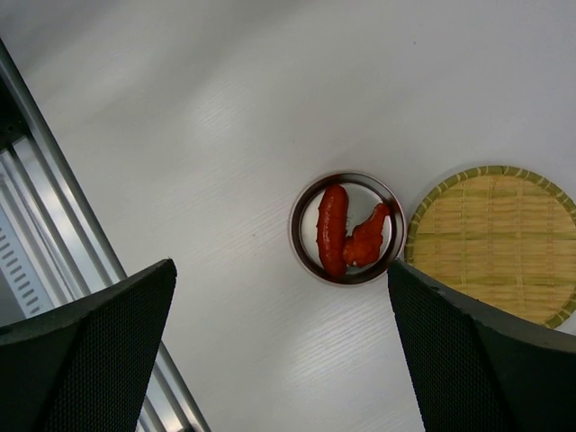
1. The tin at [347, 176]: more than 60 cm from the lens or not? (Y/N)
N.
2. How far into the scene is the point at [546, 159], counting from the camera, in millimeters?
About 365 mm.
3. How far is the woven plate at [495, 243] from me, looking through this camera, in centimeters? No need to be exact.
About 36 cm.
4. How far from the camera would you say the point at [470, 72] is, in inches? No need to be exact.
About 15 in.
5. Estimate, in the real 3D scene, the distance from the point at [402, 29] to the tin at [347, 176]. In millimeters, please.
About 185 mm.
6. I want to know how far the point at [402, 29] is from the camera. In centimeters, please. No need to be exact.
About 39 cm.
